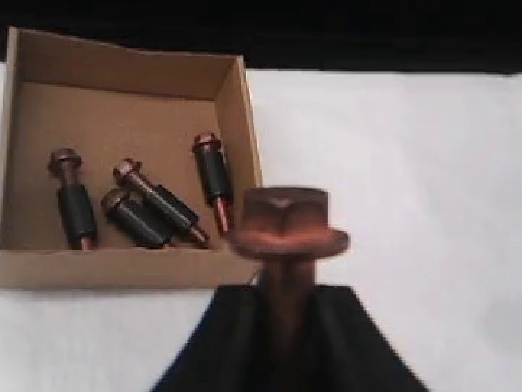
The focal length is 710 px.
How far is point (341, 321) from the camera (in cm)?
10.1
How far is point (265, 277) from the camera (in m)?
0.11
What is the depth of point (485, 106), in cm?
62.2
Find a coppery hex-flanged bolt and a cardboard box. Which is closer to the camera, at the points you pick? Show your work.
Coppery hex-flanged bolt: pixel (177, 211), depth ~ 43.9 cm
Cardboard box: pixel (99, 99), depth ~ 48.8 cm
Compare the depths: 43.9 < 48.8
Closer to the camera: coppery hex-flanged bolt
